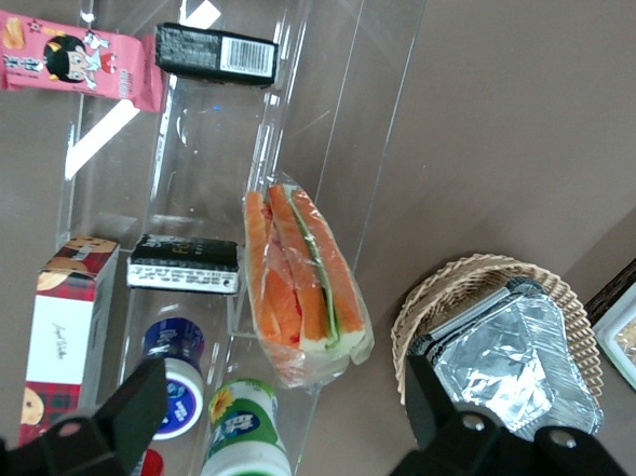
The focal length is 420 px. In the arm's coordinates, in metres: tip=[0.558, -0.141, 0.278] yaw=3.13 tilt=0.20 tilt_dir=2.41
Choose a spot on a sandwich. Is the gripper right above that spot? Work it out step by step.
Sandwich: at (301, 275)
Where the gripper would land: (280, 299)
Offset right in the picture ≈ 0.013 m
Offset up in the picture ≈ 0.007 m
Picture right, in the arm's axes = (cos(yaw), sin(yaw)) = (cos(3.13), sin(3.13)) = (-1.000, 0.012)
Picture up, in the arm's axes = (-sin(yaw), cos(yaw)) = (-0.012, -1.000)
Move = offset right · picture right + offset up · picture up = 0.013 · (-1.000, 0.012) + 0.007 · (-0.012, -1.000) = (-0.013, -0.007) m
New position = tip + move = (0.558, -0.141) + (-0.013, -0.007) = (0.545, -0.148) m
Length of the move = √((-0.013)² + (-0.007)²) = 0.015 m
Lined up (within 0.02 m)? 0.015 < 0.02, so yes
